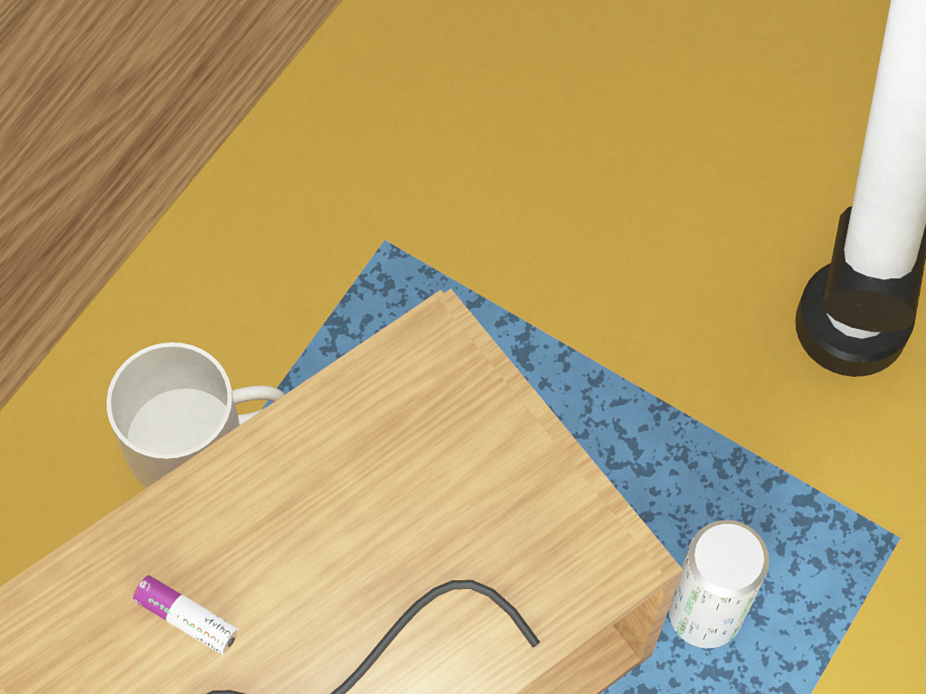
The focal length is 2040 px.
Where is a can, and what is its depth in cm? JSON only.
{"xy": [718, 583], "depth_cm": 132.4}
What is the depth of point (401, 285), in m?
1.556
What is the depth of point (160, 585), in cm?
123.2
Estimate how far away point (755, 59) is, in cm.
163.9
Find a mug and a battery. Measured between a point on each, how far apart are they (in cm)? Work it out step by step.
Mug: at (174, 407), depth ≈ 151.0 cm
Battery: at (185, 614), depth ≈ 122.2 cm
Difference in the image plane ≈ 12.6 cm
Depth difference = 151.0 - 122.2 = 28.8 cm
Total distance = √(difference in the image plane² + depth difference²) = √(12.6² + 28.8²) = 31.4 cm
